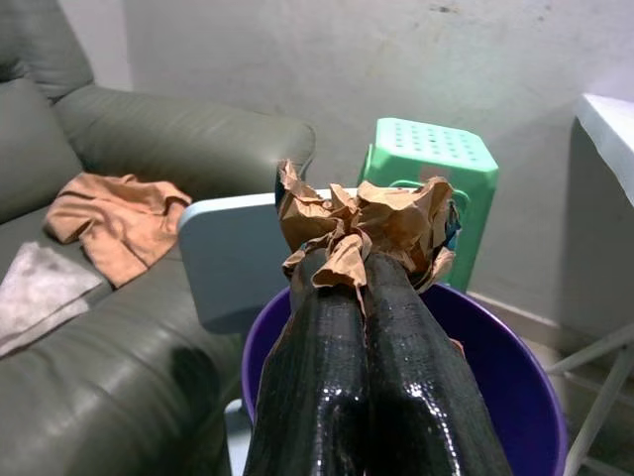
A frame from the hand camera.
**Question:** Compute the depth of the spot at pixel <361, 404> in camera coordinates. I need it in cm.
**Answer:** 5.8

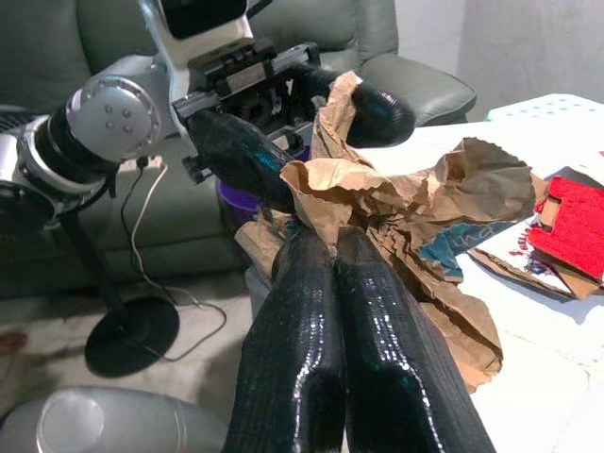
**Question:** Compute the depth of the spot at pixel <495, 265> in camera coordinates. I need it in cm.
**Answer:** 33.1

